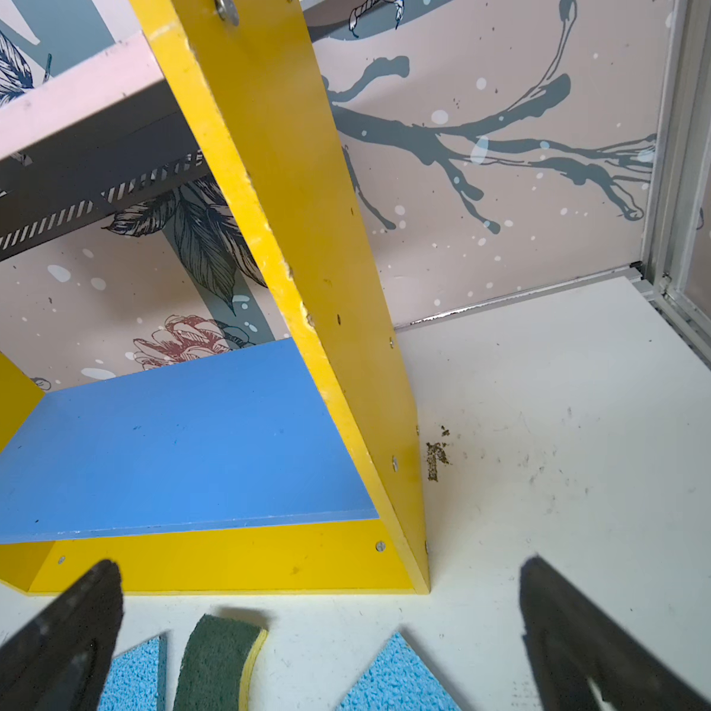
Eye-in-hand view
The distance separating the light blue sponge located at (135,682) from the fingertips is forty-one centimetres.
